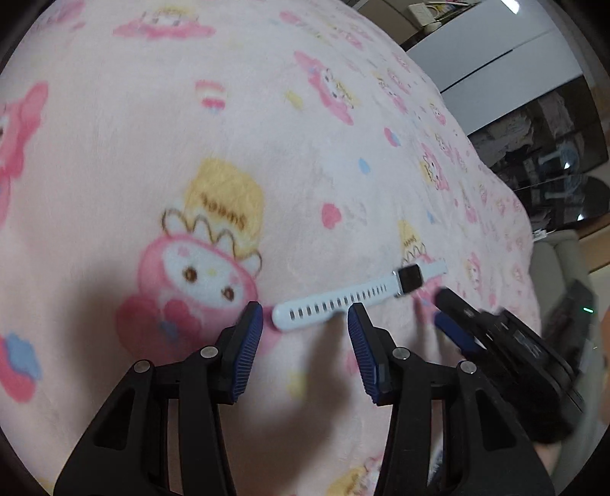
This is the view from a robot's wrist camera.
Input: What is the distance between the camera and pixel (x=421, y=303)? Round it.
Output: 19 centimetres
Input: What is the distance between the camera and the white-strapped smartwatch located at (x=354, y=295)? Round it.
Output: 14 centimetres
Input: What is the distance between the camera and the pink cartoon blanket located at (x=152, y=134)? Round it.
Output: 9 centimetres
